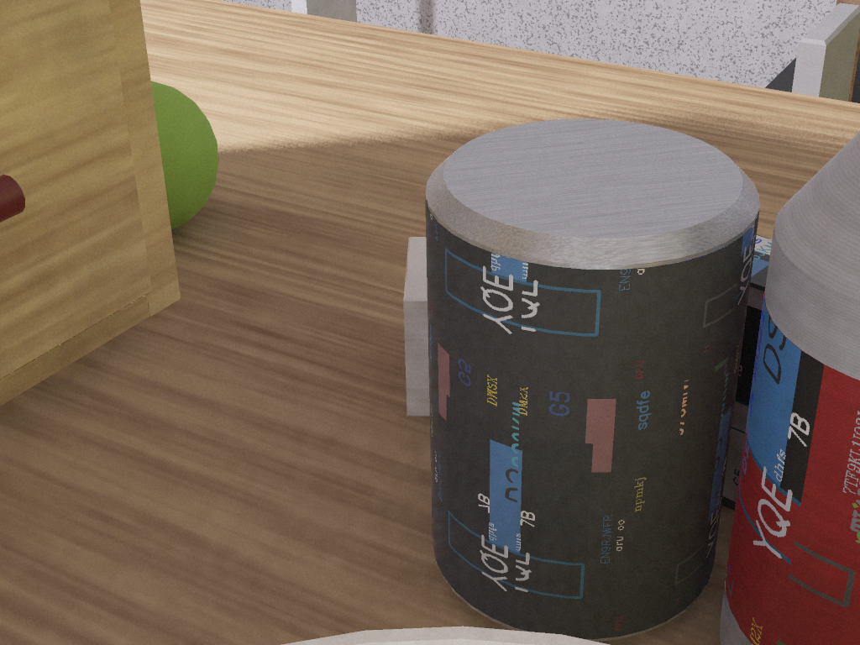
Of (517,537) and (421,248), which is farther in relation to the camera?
(421,248)

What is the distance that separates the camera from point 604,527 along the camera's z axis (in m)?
0.278

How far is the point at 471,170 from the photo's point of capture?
27.7cm

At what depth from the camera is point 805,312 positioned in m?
0.236

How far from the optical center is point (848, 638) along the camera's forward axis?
0.842ft

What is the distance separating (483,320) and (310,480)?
0.117 m

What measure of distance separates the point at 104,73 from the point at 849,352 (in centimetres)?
24.7

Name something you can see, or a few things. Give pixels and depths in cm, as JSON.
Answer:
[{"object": "can", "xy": [584, 369], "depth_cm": 25.7}]

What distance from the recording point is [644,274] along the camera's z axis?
24.6cm

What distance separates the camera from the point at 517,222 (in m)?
0.253

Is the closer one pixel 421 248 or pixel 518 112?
pixel 421 248

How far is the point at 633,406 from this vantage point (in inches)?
10.33

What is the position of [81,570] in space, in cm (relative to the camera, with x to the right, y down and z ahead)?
(-9.2, 6.6, 32.7)

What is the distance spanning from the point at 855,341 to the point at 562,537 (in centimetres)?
8.5

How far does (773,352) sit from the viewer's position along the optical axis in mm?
250

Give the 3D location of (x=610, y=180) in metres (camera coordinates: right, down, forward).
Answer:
(0.040, -0.031, 0.271)

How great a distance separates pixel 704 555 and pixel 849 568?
2.21 inches

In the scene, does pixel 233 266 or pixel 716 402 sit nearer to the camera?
pixel 716 402
